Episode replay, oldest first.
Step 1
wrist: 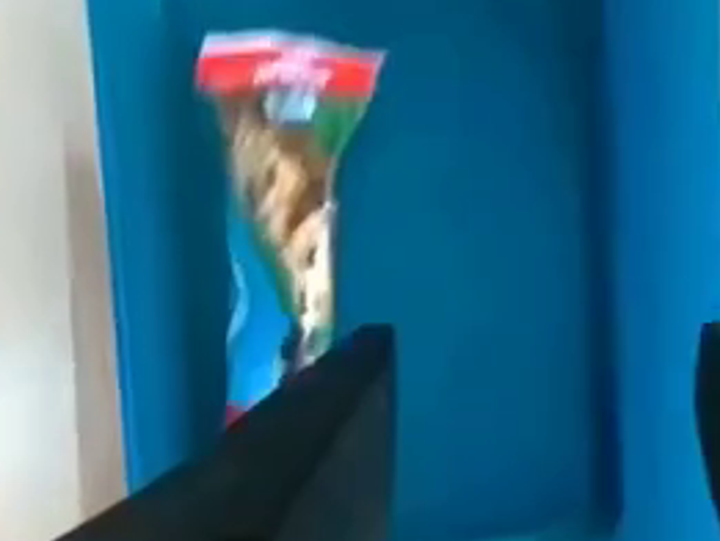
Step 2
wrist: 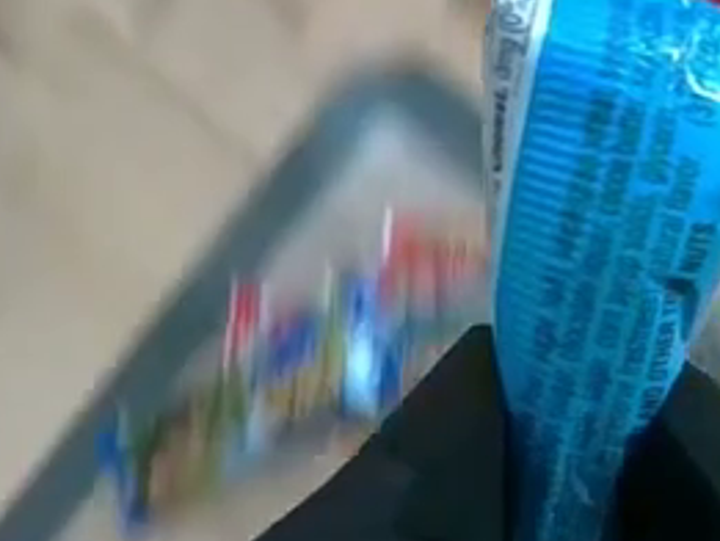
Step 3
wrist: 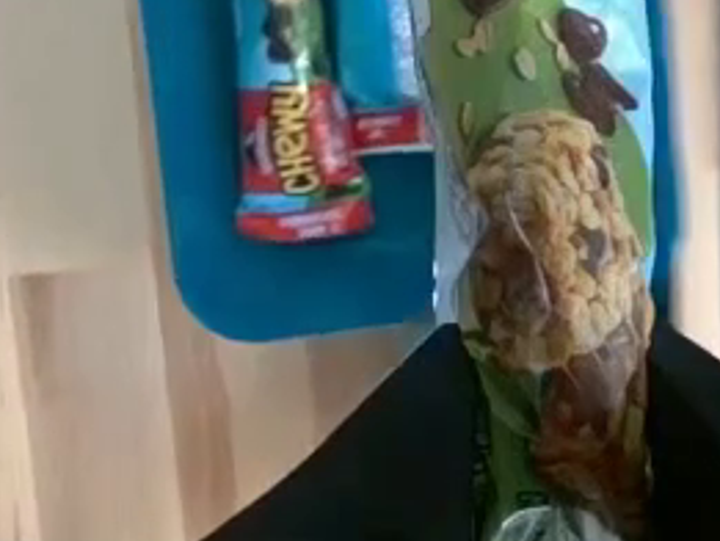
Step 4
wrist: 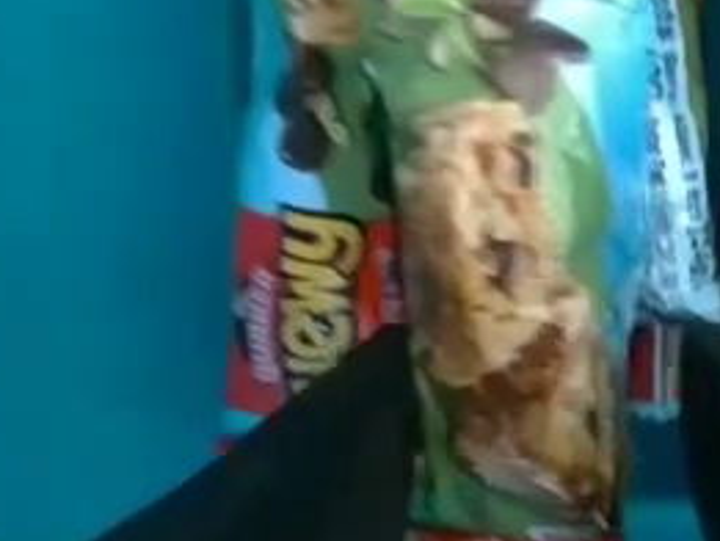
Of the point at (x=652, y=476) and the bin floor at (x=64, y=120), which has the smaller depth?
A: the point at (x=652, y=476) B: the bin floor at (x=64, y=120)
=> A
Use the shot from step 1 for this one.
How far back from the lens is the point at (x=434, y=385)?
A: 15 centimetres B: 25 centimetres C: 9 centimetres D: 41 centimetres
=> B
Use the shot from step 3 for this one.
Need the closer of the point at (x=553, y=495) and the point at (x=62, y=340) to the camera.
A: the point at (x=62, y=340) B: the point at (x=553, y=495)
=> B
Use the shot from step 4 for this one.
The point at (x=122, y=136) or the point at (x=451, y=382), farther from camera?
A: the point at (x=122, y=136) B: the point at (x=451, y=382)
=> A
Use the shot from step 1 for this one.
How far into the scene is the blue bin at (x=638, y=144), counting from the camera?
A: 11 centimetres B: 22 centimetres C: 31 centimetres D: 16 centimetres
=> B
